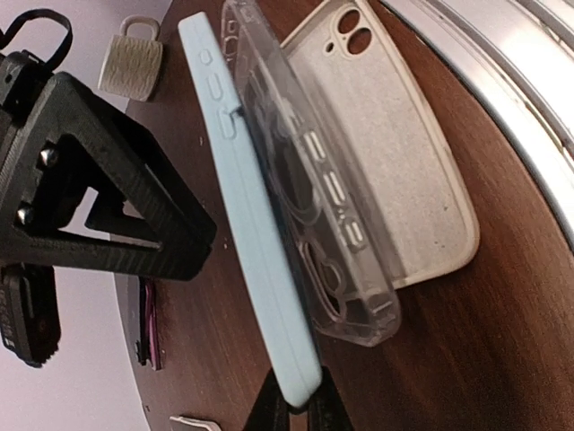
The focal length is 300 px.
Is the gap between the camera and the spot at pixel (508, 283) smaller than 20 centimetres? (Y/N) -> Y
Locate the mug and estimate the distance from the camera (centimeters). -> This photo doesn't show any mug.
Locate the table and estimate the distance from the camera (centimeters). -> (501, 341), 8.9 centimetres
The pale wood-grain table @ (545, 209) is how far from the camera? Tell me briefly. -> No pale wood-grain table in view, so I can't say.
